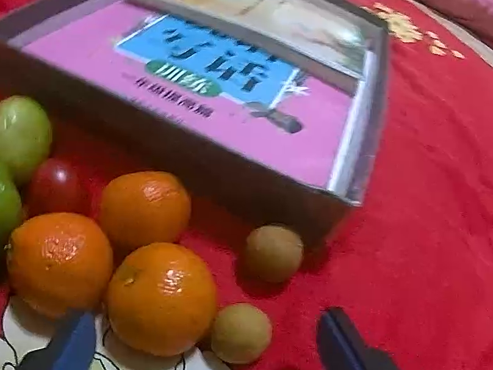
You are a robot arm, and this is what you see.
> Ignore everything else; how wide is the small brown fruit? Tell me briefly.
About 0.9 inches, judging by the image.
